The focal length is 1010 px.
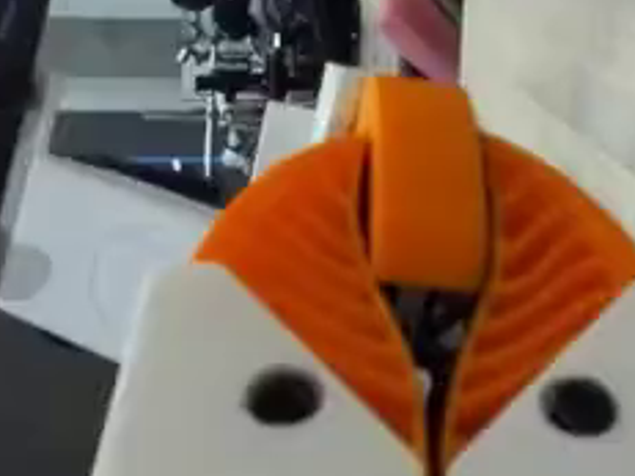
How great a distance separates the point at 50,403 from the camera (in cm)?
220.0

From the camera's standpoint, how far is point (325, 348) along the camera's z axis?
0.125m

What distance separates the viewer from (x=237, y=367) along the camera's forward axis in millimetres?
120

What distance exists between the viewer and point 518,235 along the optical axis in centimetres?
14.8

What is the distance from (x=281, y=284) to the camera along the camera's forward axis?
0.443ft

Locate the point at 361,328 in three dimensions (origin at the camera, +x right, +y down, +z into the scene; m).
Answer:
(0.006, 0.011, 0.129)

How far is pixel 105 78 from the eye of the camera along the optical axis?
14.895ft

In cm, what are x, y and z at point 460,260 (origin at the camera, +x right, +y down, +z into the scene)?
(2.1, 0.3, 14.4)

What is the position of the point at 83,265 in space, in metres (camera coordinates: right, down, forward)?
(-0.076, 0.008, 0.340)

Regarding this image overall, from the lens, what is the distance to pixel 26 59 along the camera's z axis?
34.7 centimetres

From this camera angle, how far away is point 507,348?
0.128 m

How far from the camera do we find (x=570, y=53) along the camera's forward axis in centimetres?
52.6
